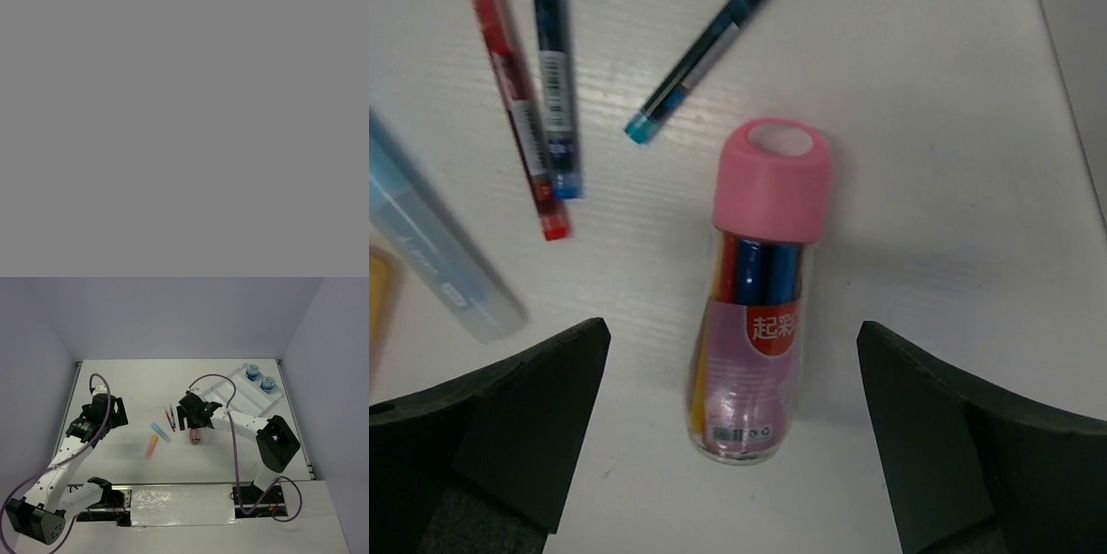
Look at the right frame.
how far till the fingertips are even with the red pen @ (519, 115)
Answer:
8.6 cm
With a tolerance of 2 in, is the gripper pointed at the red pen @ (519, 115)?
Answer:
No
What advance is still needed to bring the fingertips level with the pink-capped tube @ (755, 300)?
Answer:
1.8 cm
